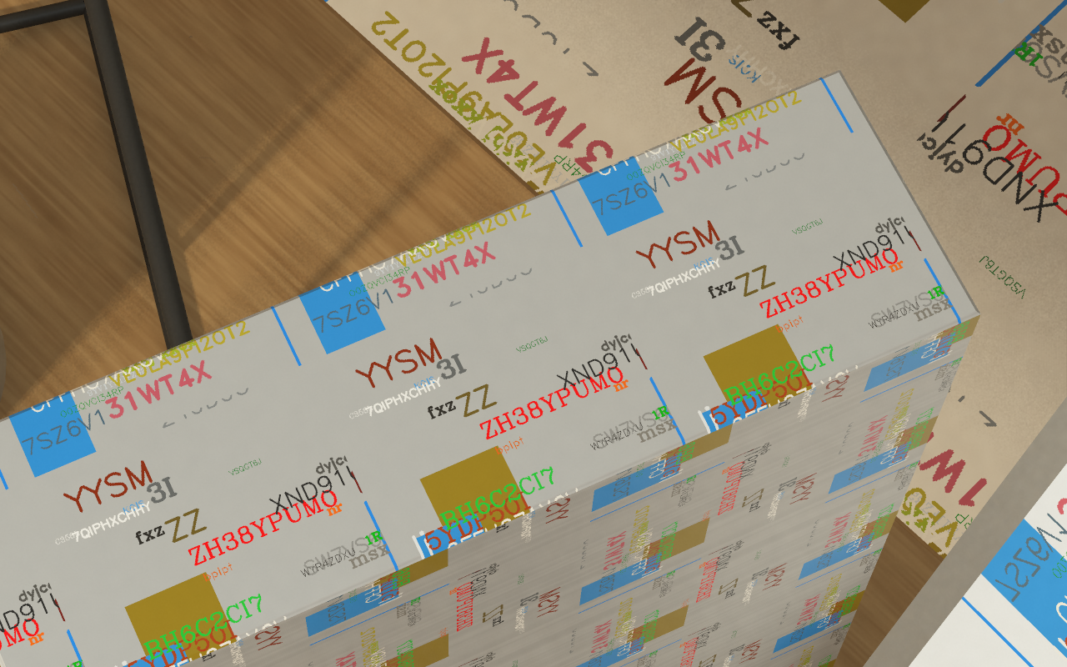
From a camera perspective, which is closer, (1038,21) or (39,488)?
(39,488)

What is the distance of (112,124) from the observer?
867mm

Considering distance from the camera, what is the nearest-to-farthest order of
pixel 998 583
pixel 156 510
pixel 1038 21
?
pixel 156 510 < pixel 998 583 < pixel 1038 21

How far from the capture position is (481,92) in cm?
175.7

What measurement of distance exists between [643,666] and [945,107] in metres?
1.137

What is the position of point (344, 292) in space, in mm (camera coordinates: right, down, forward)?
(-35, -8, 543)

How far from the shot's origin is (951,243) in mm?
1726

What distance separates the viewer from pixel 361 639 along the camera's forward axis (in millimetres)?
549

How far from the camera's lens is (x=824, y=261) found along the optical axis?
1.796 feet

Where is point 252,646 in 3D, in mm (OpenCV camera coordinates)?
(-50, 56, 524)

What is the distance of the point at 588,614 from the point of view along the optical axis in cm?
60.6

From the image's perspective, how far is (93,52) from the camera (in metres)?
0.877

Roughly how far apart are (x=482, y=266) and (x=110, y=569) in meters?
0.089

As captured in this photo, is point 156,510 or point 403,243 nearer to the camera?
point 156,510

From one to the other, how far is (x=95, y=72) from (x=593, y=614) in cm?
33.6

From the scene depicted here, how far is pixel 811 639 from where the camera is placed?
2.361 ft

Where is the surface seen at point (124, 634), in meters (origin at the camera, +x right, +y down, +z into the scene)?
(-0.072, 0.053, 0.516)

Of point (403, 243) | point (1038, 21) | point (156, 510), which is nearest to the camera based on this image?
point (156, 510)

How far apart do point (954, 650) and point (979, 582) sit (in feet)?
0.080

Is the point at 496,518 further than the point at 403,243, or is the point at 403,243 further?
the point at 403,243

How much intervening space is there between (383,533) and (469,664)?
3.25 inches

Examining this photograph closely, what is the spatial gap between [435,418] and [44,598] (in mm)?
77

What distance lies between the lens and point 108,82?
2.191ft
